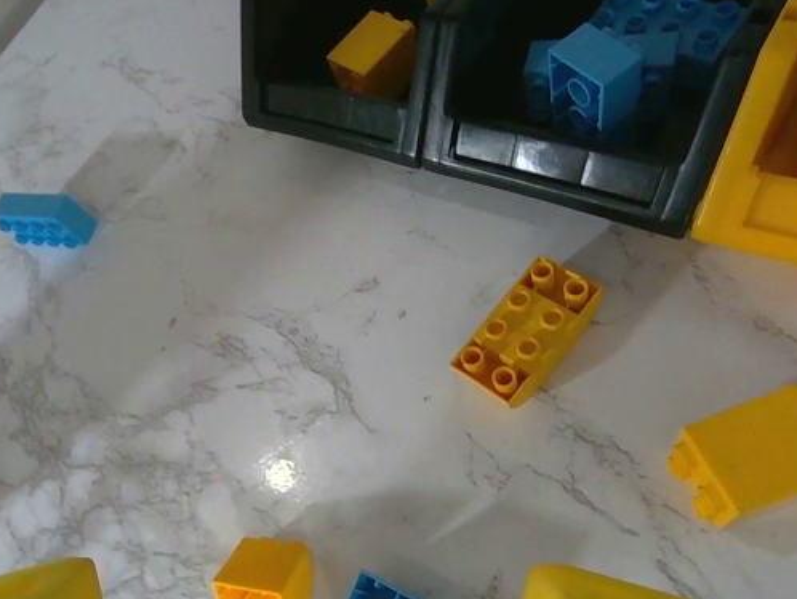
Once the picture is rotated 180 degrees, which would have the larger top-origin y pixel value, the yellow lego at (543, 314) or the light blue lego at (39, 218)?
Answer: the light blue lego
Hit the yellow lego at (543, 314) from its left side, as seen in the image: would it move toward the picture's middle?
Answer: no
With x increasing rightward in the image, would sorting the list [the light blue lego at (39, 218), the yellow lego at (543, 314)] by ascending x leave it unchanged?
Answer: yes
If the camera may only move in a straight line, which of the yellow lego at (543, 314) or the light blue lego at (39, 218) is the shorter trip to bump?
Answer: the yellow lego
